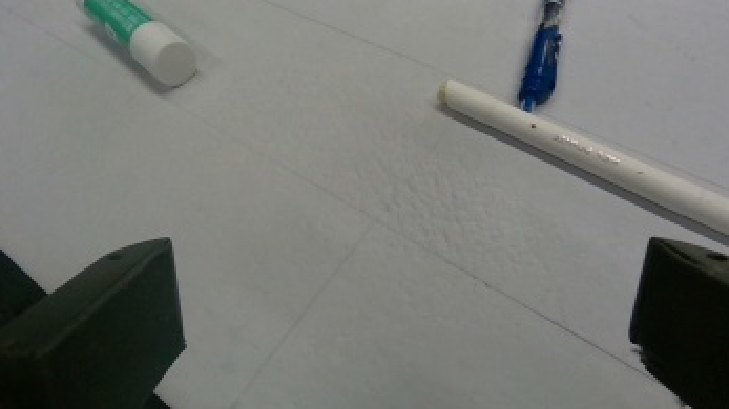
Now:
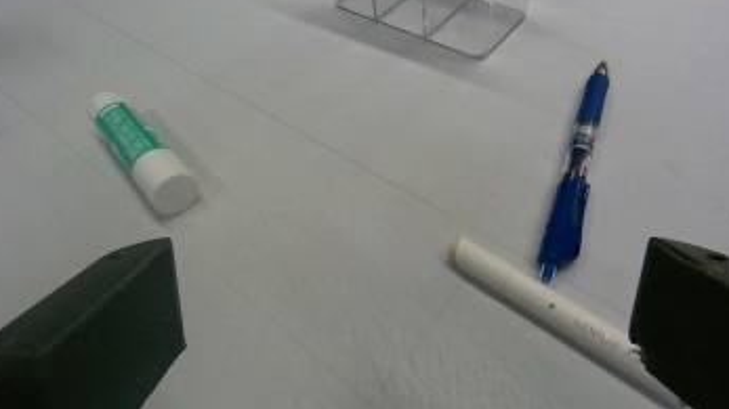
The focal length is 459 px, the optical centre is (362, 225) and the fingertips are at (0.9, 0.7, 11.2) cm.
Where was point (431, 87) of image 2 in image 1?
out of view
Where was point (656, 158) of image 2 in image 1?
[620, 12]
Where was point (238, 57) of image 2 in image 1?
out of view
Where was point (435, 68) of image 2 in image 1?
out of view
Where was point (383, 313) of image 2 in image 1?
[382, 150]
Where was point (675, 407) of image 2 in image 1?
[639, 200]
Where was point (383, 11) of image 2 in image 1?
out of view
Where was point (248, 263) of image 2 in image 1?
[252, 121]
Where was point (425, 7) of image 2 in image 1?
out of view
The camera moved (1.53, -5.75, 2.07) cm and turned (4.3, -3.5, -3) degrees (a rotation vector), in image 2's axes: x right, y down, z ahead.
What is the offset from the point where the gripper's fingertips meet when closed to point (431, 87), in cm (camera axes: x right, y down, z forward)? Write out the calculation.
In image 1: out of view, so can't triangulate
Depth by eye ~ 27.7 cm
Right of the camera = (x - centre x) * depth / focal length = (431 - 362) * 27.7 / 459 = 4.2 cm
Down from the camera = (y - centre y) * depth / focal length = (87 - 225) * 27.7 / 459 = -8.3 cm
Offset = (right, down, depth) - fingertips = (4.2, -8.3, 27.7) - (0.9, 0.7, 11.2) = (3.3, -9.0, 16.5) cm
Would closing now pinch that exact spot? no
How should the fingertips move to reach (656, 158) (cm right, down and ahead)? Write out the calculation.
In image 1: (620, 12)
Lens distortion: small
With the camera's turn undone = (620, 12) rotated by (-4.3, 3.5, 3) degrees = (660, 60)
Shift in y = 60 - 158 = -98 px
Pixels from centre = 60 - 225 = -165 px
Depth = (focal length * move down - pixels from centre * move ahead) / shift = (459 * (-5.75) - (-165) * 2.07) / (-98) = (-2639.25 - (-341.55)) / (-98) = -2297.7 / (-98) = 23.4 cm
Right of the camera ~ 15.1 cm
Down from the camera ~ -3.5 cm
Offset = (right, down, depth) - fingertips = (15.1, -3.5, 23.4) - (0.9, 0.7, 11.2) = (14.2, -4.2, 12.2) cm
Would closing now pinch that exact spot? no
